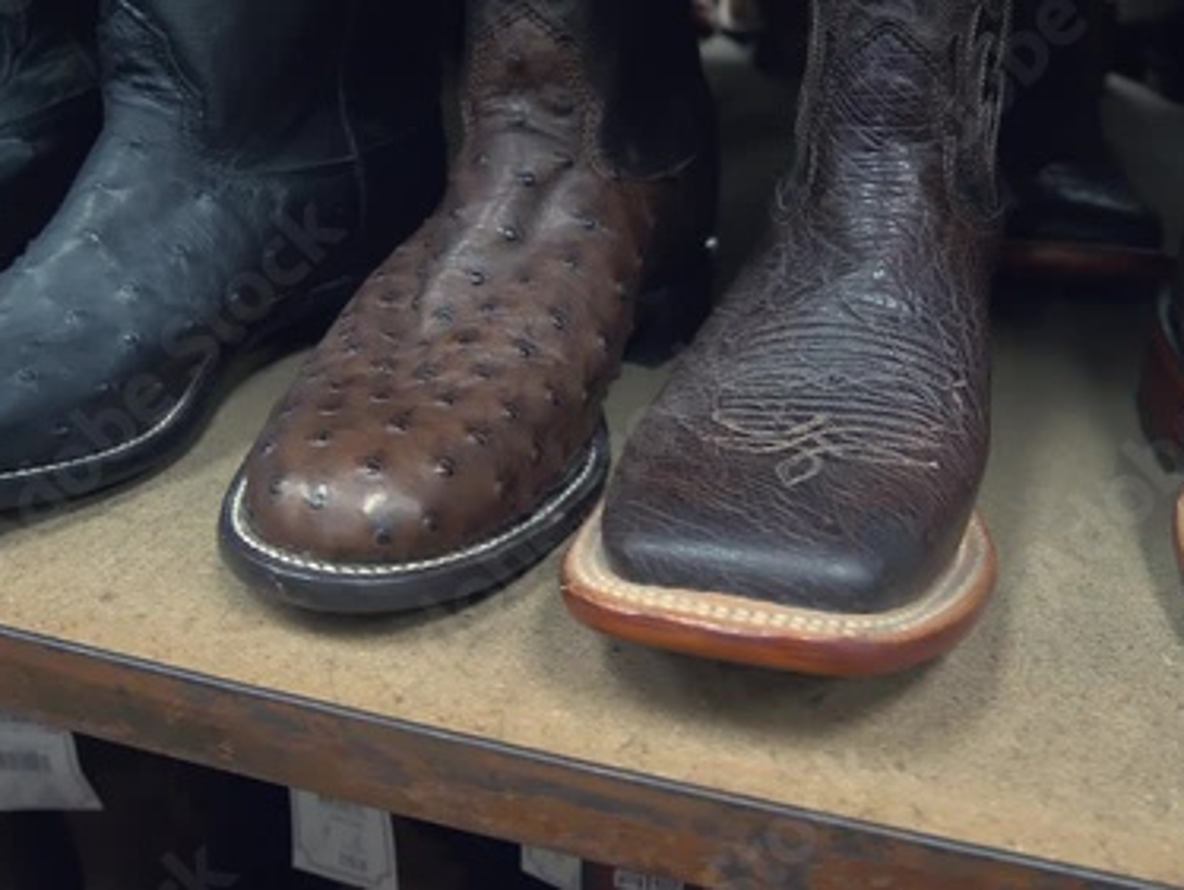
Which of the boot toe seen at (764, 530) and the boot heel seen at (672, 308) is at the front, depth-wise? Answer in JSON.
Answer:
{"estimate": "boot toe"}
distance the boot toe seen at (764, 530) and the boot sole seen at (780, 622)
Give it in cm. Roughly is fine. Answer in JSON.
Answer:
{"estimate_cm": 3}
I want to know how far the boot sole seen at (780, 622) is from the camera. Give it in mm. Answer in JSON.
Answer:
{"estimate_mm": 507}
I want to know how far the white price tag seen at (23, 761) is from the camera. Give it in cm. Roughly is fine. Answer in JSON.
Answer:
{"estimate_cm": 74}
